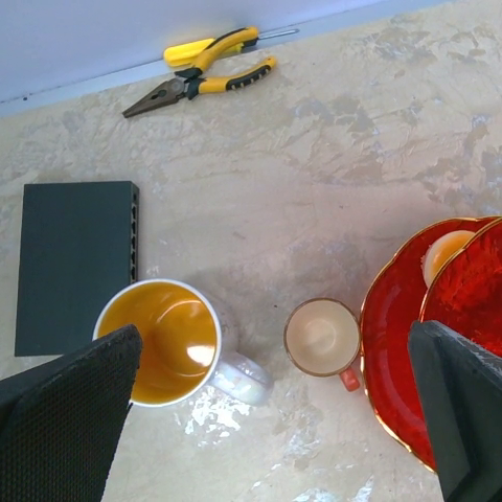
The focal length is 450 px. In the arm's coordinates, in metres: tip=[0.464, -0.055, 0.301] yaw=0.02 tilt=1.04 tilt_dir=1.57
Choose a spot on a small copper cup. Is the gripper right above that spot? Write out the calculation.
Small copper cup: pixel (322, 329)
Going straight down, the gripper lands at: (288, 343)
Offset right in the image ≈ 0.028 m
Offset up in the image ≈ 0.010 m
Image right, in the arm's axes = (cos(yaw), sin(yaw)) = (cos(0.02), sin(0.02)) = (1.000, 0.020)
Image up, in the arm's axes = (-sin(yaw), cos(yaw)) = (-0.020, 1.000)
Move = offset right · image right + offset up · image up = 0.028 · (1.000, 0.020) + 0.010 · (-0.020, 1.000) = (0.028, 0.011) m
Goal = tip + move = (0.464, -0.055) + (0.028, 0.011) = (0.492, -0.044) m
Distance to move = √(0.028² + 0.011²) = 0.030 m
Lined up (within 0.02 m)? 0.030 ≥ 0.02, so no
